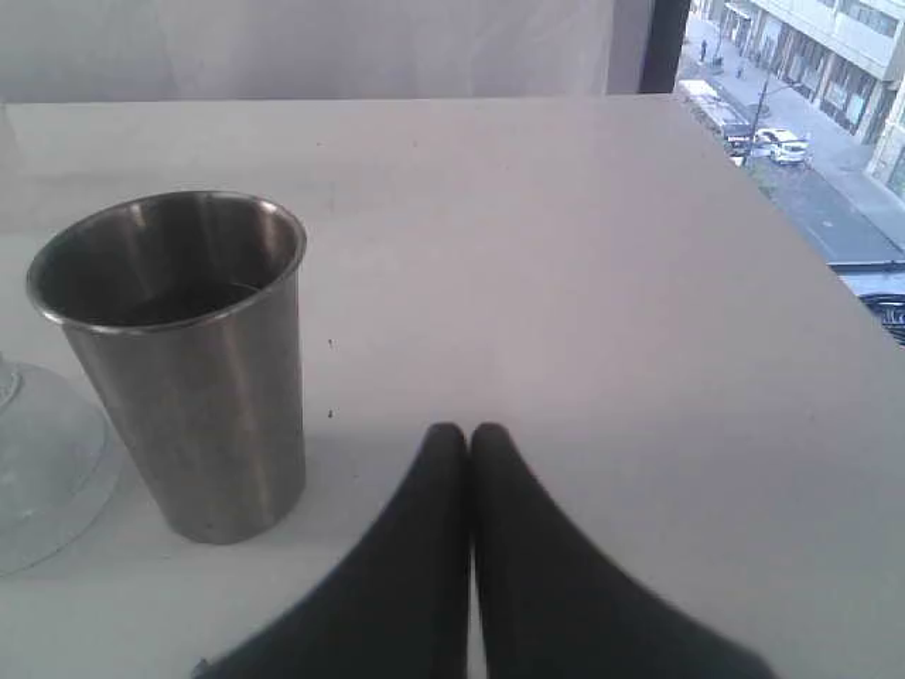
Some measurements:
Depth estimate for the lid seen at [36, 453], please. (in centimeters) 29.5cm
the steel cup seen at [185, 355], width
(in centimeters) 7.5cm
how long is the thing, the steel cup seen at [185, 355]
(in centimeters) 14.2cm
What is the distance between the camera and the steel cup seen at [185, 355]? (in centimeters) 22.2cm
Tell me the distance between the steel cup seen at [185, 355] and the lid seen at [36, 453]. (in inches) 4.9in
